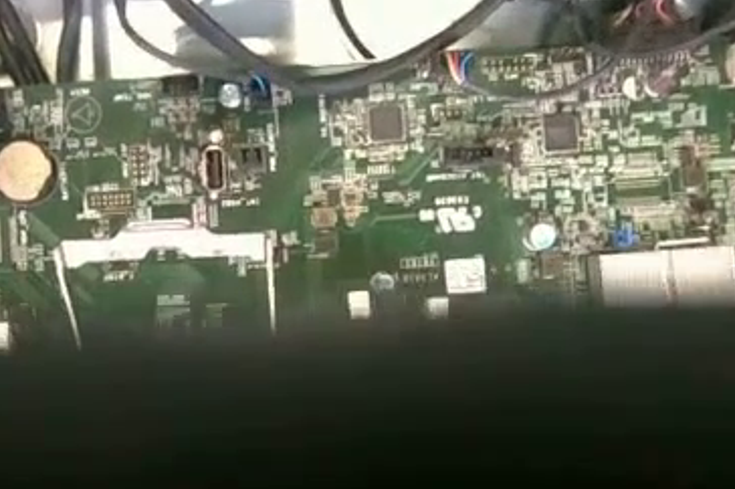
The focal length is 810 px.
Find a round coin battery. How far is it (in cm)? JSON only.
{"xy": [23, 170], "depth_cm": 26.5}
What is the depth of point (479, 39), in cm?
28.1
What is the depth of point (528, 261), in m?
0.266
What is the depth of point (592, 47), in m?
0.260
